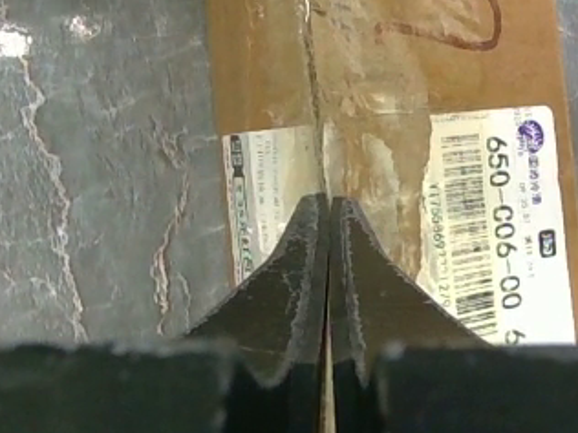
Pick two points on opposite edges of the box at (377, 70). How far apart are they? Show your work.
Physical span ≈ 9.6 cm
Opposite edges: (214, 88), (558, 51)
Span in pixels = √((558 - 214)² + (88 - 51)²) = 346 px
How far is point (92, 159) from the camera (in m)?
0.200
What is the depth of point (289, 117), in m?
0.164
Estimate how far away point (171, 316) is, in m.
0.206
